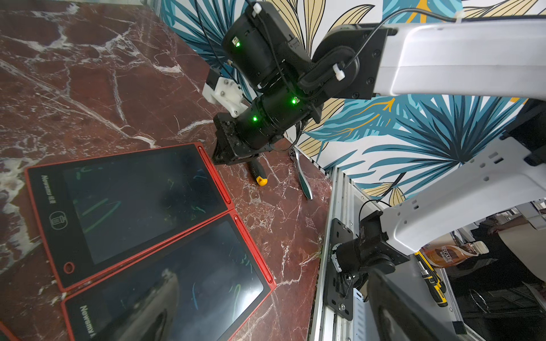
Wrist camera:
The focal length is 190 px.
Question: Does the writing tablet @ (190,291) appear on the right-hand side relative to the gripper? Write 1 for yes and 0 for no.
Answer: 0

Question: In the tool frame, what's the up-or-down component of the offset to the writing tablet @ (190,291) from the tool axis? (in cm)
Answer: down 16.2 cm

